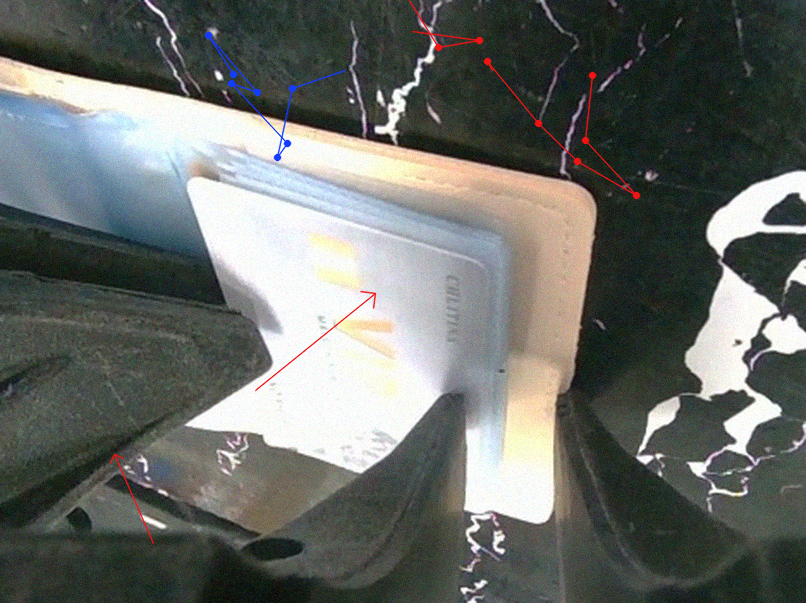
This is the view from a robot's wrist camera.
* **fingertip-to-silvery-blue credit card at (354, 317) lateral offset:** 1 inch left.
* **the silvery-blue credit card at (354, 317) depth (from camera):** 6 inches.
